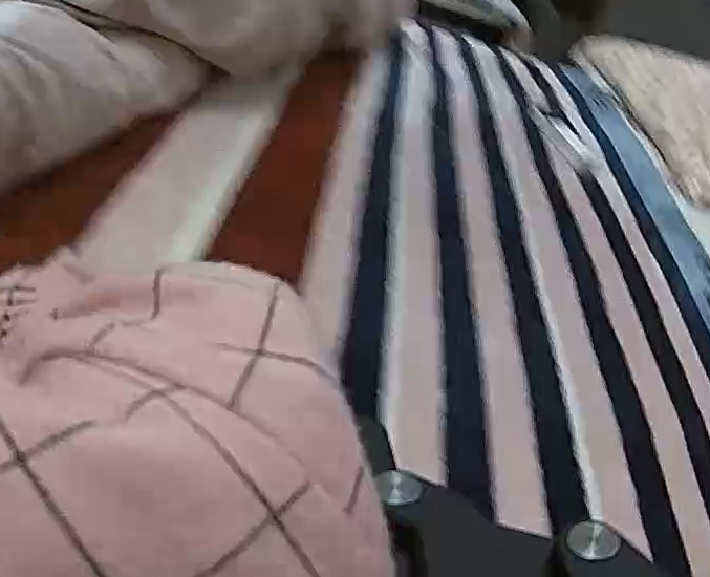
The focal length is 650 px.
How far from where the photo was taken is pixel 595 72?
126.1cm

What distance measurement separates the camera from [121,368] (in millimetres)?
69

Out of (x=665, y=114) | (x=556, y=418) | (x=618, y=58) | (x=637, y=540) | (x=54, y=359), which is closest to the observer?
(x=54, y=359)

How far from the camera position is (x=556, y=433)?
41.2cm

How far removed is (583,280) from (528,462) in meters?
0.256

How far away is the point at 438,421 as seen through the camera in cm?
39.2

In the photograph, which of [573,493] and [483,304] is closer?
[573,493]

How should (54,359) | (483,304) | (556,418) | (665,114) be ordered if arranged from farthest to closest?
1. (665,114)
2. (483,304)
3. (556,418)
4. (54,359)

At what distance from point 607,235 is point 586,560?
0.663 metres

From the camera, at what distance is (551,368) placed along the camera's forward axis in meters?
0.467

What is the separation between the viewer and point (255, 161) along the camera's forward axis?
1.873 ft

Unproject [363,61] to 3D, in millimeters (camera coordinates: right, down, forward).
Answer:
(17, -327, 893)

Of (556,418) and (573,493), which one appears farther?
(556,418)

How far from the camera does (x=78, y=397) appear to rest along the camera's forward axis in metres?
0.064

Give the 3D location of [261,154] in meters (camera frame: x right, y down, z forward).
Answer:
(-0.086, -0.124, 0.584)

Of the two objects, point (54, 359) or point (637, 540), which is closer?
point (54, 359)

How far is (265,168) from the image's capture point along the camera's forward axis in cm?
56.6

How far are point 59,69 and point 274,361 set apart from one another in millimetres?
422

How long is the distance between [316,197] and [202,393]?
0.493 meters

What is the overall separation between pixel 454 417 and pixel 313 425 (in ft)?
1.110

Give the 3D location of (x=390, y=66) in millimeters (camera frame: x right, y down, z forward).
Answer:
(57, -323, 907)

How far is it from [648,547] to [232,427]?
0.376m

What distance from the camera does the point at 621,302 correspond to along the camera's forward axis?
0.576 meters
